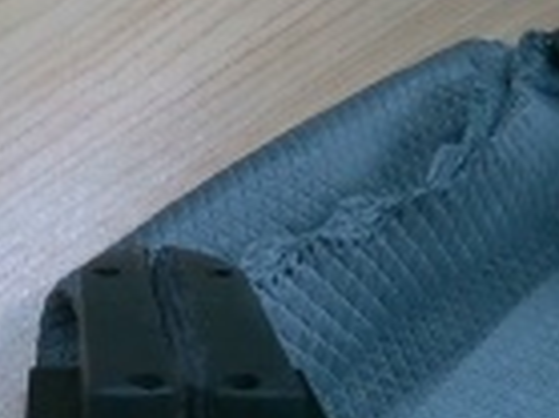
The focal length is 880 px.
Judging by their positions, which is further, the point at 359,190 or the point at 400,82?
the point at 400,82

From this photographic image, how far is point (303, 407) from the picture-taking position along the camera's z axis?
0.080m

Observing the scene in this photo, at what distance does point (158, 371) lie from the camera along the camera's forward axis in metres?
0.081

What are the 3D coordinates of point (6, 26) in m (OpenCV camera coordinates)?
(-0.055, -0.037, 0.173)

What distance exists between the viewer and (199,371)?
81 millimetres

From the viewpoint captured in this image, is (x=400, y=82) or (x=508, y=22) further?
(x=508, y=22)

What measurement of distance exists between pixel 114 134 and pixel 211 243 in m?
0.054

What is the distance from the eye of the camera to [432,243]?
130mm

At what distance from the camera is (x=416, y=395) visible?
0.488 feet

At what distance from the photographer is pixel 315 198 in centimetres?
12.6

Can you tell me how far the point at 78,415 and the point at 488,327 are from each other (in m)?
0.096

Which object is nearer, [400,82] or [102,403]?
[102,403]

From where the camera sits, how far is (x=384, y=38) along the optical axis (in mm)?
207

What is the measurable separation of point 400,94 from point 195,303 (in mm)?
65

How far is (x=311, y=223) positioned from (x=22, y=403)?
0.052 metres

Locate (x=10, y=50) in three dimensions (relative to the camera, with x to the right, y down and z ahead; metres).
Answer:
(-0.053, -0.032, 0.169)

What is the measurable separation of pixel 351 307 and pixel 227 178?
0.026m

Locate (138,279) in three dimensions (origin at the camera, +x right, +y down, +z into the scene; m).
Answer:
(-0.016, 0.008, 0.099)

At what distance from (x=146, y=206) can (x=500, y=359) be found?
0.067 m

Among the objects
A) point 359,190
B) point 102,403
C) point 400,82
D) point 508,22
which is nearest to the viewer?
point 102,403

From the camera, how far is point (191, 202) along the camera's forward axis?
127 millimetres

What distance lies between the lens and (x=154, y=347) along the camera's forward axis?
86 mm

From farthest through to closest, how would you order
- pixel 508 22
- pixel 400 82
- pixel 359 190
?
pixel 508 22, pixel 400 82, pixel 359 190
